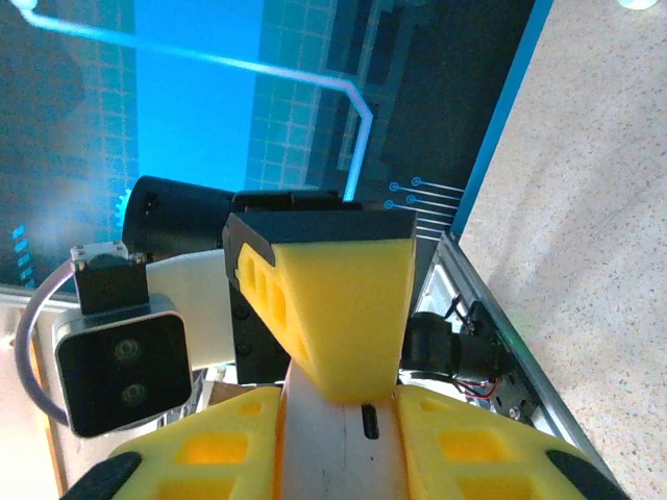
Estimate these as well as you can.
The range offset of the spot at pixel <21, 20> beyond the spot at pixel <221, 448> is 543 mm.
